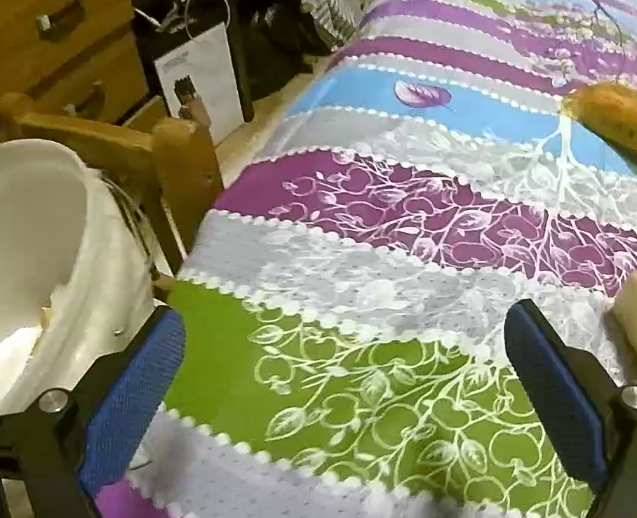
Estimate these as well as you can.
1. What's the extra depth of pixel (306, 107) beyond pixel (212, 333)?
About 137 millimeters
2. Would pixel (578, 344) be more than 300 millimeters from the camera in this shot? Answer yes or no.
No
3. How far is pixel (617, 337) from me, looking through this camera?
About 172 millimeters
